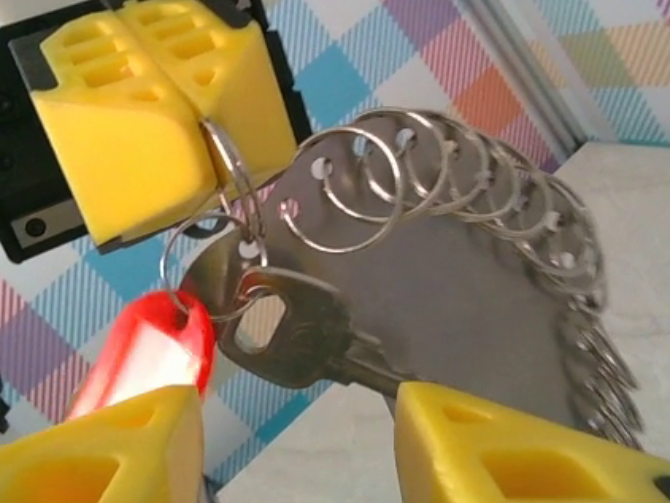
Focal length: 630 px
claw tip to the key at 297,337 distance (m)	0.040
